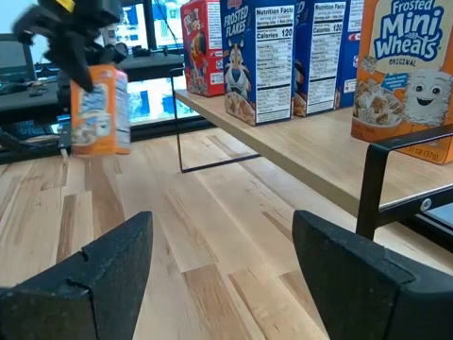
In reality, the orange box at (100, 107) is 8.3 centimetres wide.
Out of the blue box at (258, 22) and the red box at (203, 33), closest to the camera is the blue box.
The object referred to as the orange box at (100, 107) is roughly 12.6 centimetres long.
